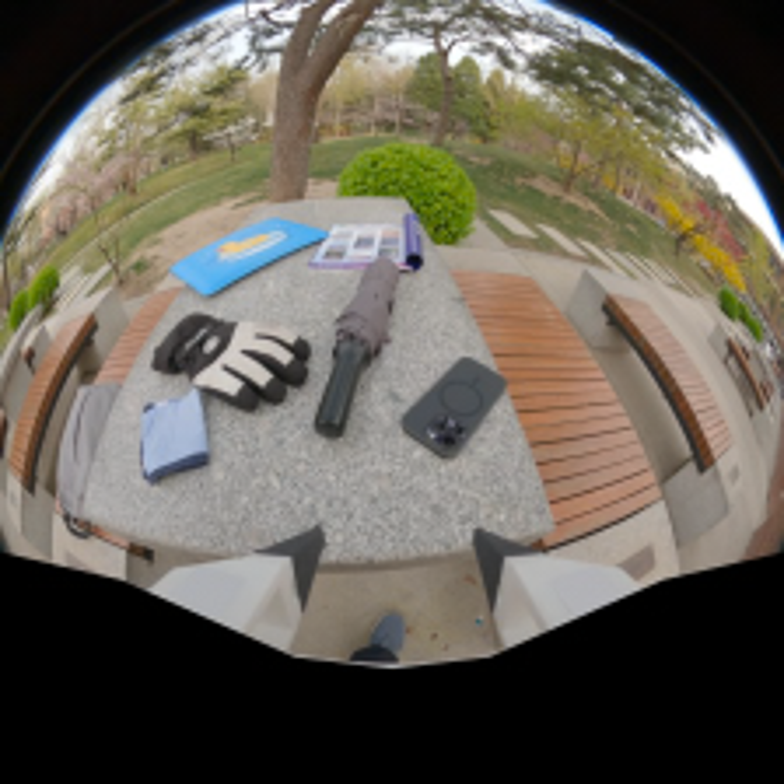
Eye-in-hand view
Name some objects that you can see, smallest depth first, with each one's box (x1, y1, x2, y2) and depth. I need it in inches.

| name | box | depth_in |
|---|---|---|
| blue folded cloth | [140, 388, 210, 483] | 11.0 |
| black and white glove | [150, 315, 312, 410] | 13.1 |
| black smartphone | [402, 357, 508, 458] | 13.7 |
| folded gray umbrella | [315, 259, 399, 438] | 14.0 |
| blue folder | [172, 217, 329, 298] | 21.8 |
| wooden bench | [455, 273, 662, 550] | 27.5 |
| green round bush | [340, 144, 476, 245] | 64.5 |

